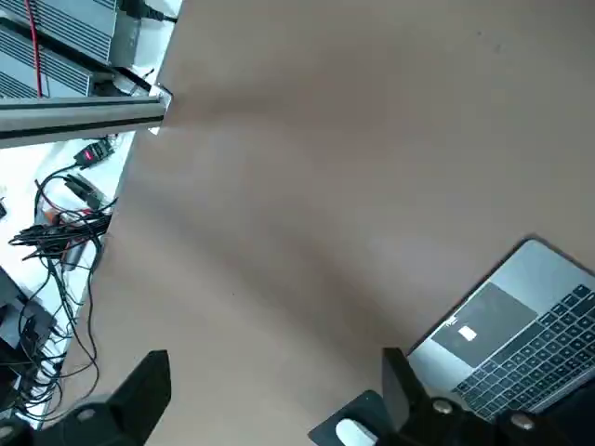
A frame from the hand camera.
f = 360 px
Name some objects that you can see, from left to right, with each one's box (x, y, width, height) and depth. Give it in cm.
black cable bundle: [9, 164, 108, 258], 73.4 cm
black mouse pad: [308, 390, 86, 56], 67.6 cm
silver laptop: [408, 238, 187, 183], 53.6 cm

